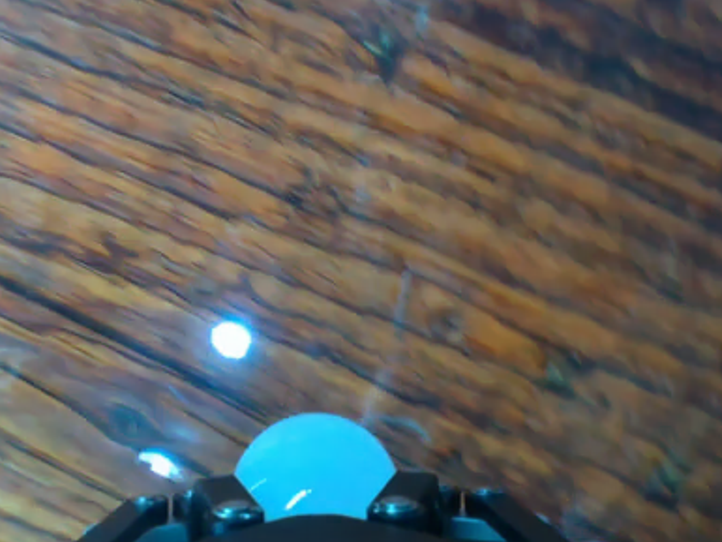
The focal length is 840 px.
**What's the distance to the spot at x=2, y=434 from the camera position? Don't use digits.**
Forty-eight centimetres

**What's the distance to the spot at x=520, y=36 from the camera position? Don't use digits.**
Thirty-six centimetres

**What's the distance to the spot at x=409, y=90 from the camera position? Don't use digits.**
Thirty-eight centimetres

